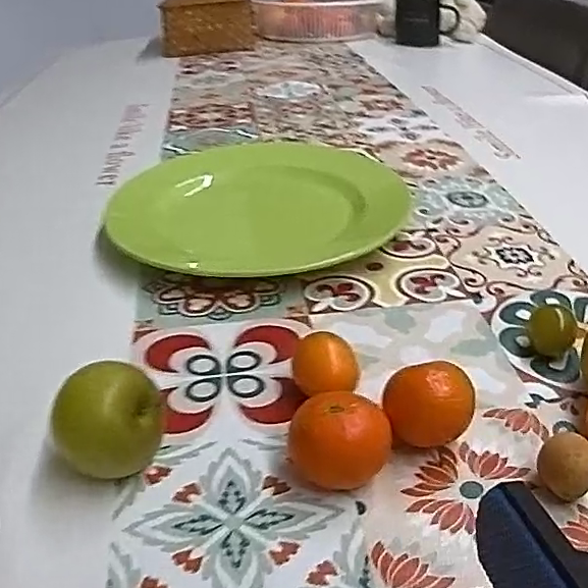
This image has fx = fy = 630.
Prompt: What's the apple's width? [cm]
Response: 4.7cm.

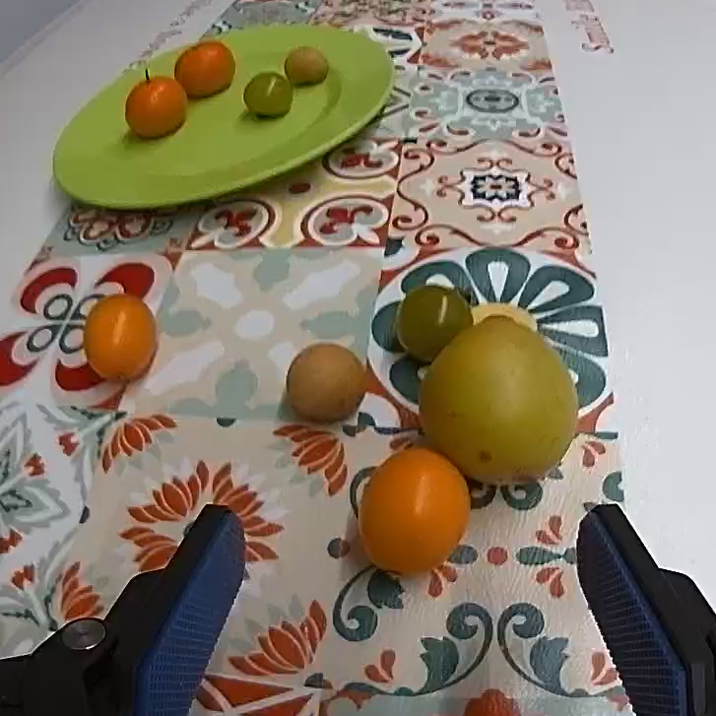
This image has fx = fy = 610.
Prompt: What's the brown fruit @ (x=326, y=381)'s width? [cm]
Response: 2.6cm.

